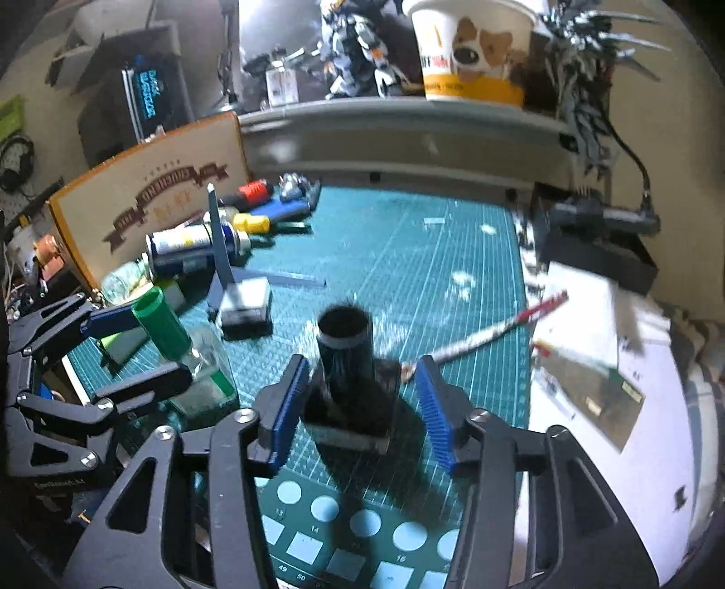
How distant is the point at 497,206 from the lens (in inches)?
13.77

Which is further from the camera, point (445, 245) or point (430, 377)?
point (445, 245)

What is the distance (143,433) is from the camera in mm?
130

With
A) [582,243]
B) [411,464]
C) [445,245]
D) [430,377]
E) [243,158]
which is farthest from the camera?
[243,158]

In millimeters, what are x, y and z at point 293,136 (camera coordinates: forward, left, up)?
(484, 134, 310)

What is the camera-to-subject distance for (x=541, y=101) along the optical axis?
0.839 ft

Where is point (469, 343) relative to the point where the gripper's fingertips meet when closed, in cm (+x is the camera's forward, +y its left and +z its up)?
(4.8, -7.2, 0.2)

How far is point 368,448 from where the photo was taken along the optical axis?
122mm

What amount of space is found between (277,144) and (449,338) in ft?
1.70

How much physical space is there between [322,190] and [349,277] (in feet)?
0.78

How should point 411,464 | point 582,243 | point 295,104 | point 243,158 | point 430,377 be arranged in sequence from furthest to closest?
point 243,158 > point 295,104 > point 582,243 > point 411,464 > point 430,377

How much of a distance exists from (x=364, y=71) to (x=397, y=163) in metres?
0.17

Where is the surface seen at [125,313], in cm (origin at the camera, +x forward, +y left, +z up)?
(13.3, 15.1, -1.4)

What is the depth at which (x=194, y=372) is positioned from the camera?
133 millimetres

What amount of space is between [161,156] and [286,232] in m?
0.22

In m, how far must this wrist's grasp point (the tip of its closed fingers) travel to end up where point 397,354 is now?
0.06

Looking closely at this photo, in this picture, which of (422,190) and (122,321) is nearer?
(122,321)

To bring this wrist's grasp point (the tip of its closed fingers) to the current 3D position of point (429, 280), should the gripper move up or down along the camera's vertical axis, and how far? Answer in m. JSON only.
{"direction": "up", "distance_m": 0.047}

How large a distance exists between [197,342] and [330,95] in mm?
460

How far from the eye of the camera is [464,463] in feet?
0.20

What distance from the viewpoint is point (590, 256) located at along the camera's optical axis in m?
0.20

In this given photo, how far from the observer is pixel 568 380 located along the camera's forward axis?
5.72 inches

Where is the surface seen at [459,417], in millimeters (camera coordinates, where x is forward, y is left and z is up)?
(75, -30, -38)

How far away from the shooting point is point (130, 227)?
26.8cm

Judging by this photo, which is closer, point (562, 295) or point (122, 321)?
point (122, 321)

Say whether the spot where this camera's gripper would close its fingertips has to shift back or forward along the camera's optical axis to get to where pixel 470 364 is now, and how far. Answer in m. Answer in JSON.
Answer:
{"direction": "forward", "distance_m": 0.039}

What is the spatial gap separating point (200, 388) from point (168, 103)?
0.70 meters
